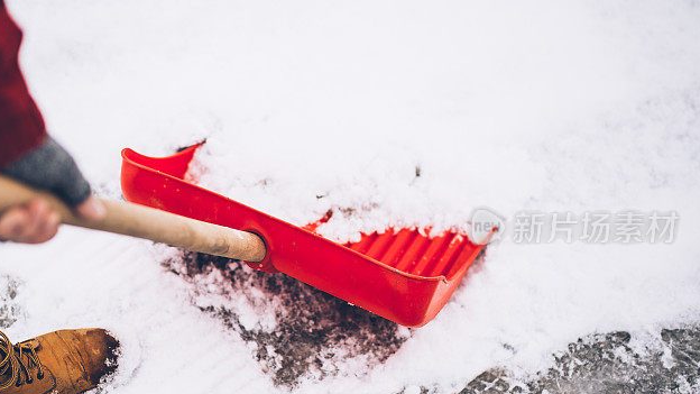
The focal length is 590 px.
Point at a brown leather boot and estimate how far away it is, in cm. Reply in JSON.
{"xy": [25, 373], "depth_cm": 77.5}
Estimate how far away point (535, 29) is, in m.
1.161
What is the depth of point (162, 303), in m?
0.916
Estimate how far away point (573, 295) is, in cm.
90.9
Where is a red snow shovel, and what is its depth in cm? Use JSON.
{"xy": [318, 259], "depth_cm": 77.0}
